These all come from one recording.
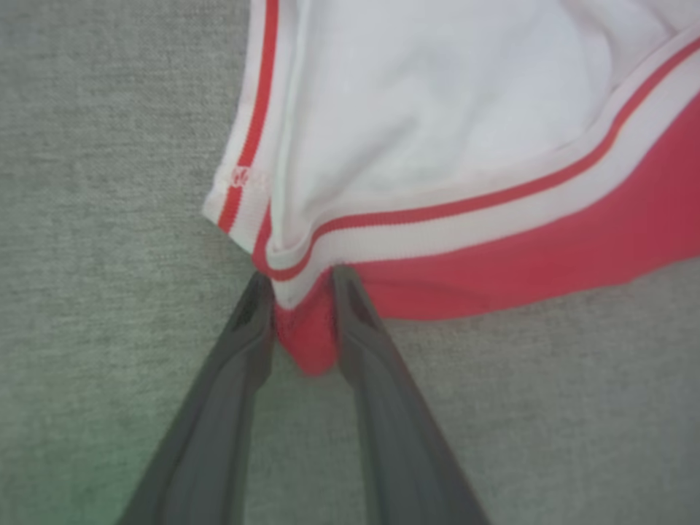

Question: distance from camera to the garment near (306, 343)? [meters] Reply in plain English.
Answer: 0.094 metres from the camera.

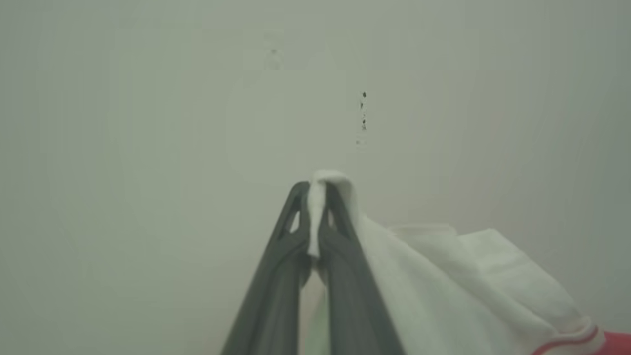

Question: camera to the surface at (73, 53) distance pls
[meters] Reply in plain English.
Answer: Looks like 0.282 metres.

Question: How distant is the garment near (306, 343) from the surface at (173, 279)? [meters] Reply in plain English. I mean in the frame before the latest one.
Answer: 0.038 metres

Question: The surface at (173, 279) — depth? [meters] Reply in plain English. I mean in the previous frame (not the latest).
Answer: I'd say 0.090 metres.

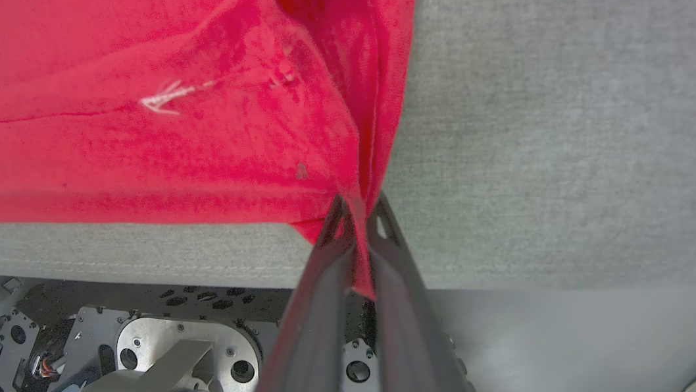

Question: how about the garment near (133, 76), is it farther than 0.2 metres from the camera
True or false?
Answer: false

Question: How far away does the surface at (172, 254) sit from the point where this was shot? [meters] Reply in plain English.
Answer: About 0.143 metres.

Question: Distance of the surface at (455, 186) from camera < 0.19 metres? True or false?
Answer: true

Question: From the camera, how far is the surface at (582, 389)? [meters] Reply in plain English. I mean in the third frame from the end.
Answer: Its depth is about 0.111 metres.

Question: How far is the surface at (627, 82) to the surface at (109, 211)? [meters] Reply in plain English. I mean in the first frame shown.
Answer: Estimated: 0.158 metres.

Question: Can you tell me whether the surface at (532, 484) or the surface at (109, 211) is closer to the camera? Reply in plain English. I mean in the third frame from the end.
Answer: The surface at (109, 211), I think.

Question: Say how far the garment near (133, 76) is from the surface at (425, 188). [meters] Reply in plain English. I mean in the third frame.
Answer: Around 0.111 metres, point to point.

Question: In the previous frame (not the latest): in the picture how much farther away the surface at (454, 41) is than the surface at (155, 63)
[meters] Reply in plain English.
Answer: Roughly 0.084 metres farther from the camera.

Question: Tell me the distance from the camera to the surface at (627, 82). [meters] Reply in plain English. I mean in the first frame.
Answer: The depth is 0.114 metres.

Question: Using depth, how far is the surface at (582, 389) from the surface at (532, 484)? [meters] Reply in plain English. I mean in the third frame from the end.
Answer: I'd say 0.031 metres.

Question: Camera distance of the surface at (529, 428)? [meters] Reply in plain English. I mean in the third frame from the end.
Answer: About 0.108 metres.

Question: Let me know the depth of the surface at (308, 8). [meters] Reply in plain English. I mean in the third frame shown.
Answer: About 0.098 metres.

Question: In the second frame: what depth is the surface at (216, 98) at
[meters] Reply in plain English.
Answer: Around 0.298 metres.

